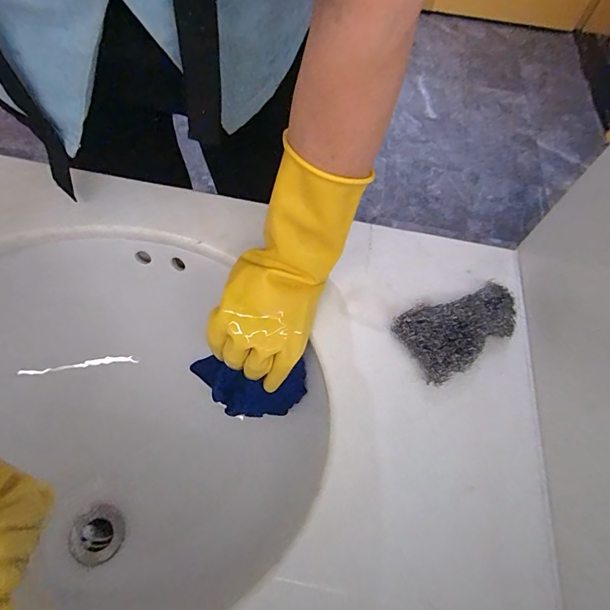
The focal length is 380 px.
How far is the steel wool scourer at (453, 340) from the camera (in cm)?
38.1
